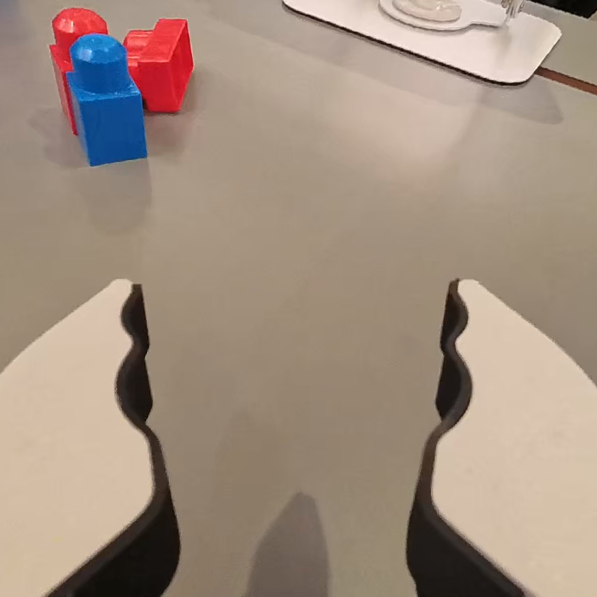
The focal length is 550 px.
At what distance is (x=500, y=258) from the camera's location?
0.947ft

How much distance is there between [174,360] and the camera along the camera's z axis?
8.67 inches

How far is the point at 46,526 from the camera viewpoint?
0.07 meters

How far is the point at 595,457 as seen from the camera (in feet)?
0.26

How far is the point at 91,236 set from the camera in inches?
10.41

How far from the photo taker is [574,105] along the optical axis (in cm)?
42.7

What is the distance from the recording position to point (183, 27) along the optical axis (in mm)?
359

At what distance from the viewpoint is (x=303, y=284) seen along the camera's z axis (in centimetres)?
25.8
